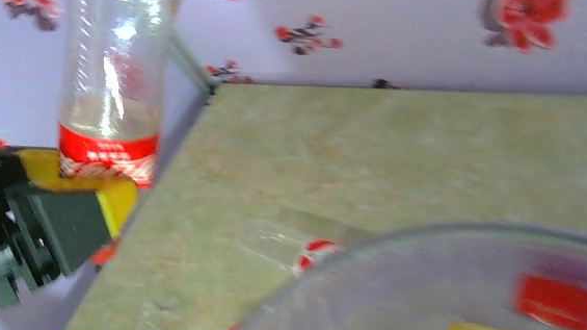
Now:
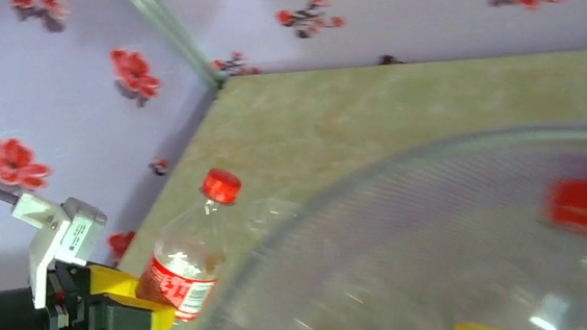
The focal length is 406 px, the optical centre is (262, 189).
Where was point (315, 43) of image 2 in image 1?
[311, 60]
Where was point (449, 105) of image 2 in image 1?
[440, 137]
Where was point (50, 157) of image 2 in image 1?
hidden
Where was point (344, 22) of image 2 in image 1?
[342, 44]
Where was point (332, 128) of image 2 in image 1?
[325, 149]
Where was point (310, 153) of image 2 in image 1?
[301, 172]
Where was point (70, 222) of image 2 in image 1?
moved
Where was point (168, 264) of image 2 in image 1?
moved
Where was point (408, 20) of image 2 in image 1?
[405, 49]
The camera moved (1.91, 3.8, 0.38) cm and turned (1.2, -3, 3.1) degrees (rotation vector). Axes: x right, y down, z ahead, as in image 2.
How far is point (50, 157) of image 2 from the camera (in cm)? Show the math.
Same point in image 1: hidden, so can't triangulate
Depth: about 69.0 cm
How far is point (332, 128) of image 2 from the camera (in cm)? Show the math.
Same point in image 1: (325, 149)
Lens distortion: small
Corrected for the turn = (325, 149) rotated by (-1.2, 3, -3.1) degrees = (345, 153)
Shift in y = 153 - 128 = 25 px
Pixels from centre = 153 - 189 = -36 px
Depth = (focal length * move down - pixels from centre * move ahead) / shift = (406 * 3.8 - (-36) * 0.38) / 25 = (1542.8 - (-13.68)) / 25 = 1556.48 / 25 = 62.3 cm
